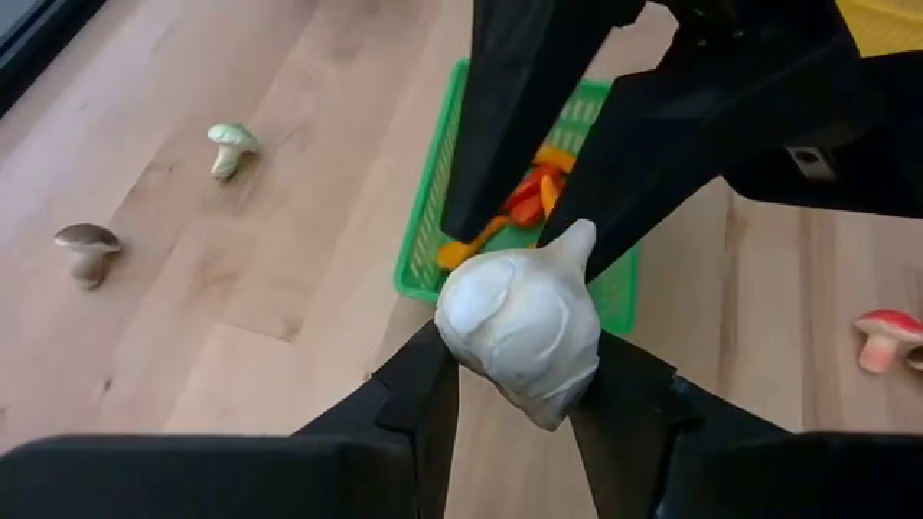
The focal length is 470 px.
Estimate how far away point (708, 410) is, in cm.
6.3
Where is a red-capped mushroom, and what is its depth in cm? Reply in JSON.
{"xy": [891, 329], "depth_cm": 25.3}
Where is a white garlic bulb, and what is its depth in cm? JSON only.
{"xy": [517, 319], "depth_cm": 7.6}
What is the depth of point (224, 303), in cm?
26.8
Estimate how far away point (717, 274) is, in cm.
28.7
